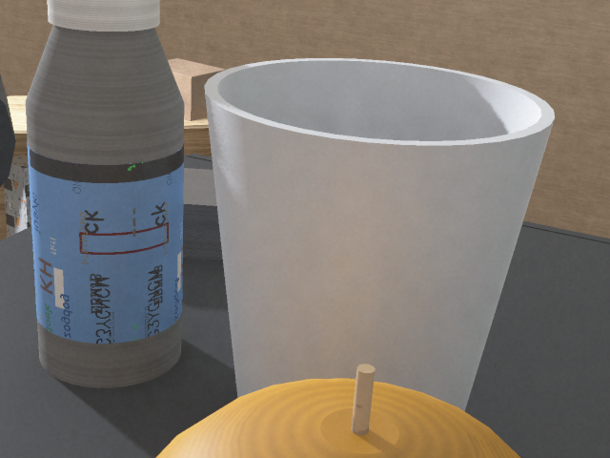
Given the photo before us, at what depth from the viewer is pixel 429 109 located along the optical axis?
249mm

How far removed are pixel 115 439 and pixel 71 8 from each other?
0.115 metres

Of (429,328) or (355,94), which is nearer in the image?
(429,328)

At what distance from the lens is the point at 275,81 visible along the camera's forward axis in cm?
24.2

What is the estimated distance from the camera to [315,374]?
0.208 m

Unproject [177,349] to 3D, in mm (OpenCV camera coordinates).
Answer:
(-40, 38, 284)

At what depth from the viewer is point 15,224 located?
62.73 inches

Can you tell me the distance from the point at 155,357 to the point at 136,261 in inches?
1.32

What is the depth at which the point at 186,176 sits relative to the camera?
1.248 ft

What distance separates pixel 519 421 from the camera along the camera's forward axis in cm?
26.6

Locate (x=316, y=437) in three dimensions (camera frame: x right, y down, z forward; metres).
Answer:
(0.002, 0.029, 0.128)

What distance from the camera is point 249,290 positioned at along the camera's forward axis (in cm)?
21.0

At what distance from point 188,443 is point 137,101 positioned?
127mm

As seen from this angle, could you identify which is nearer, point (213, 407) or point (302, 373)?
point (302, 373)

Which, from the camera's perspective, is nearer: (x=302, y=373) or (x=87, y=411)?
(x=302, y=373)

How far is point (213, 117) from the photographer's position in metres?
0.202

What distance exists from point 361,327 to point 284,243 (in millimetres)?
25
